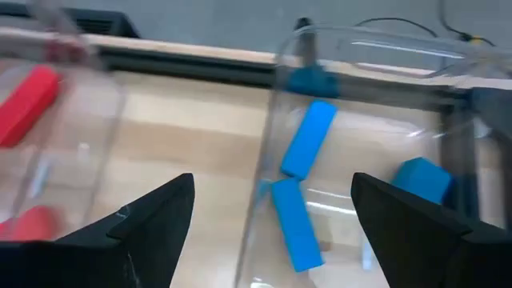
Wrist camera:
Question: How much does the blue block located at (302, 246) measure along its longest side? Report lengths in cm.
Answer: Estimated 7.5 centimetres.

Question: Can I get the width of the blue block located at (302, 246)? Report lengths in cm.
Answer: Looks like 2.4 centimetres.

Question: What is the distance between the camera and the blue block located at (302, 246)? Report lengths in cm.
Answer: Depth: 21.3 centimetres.

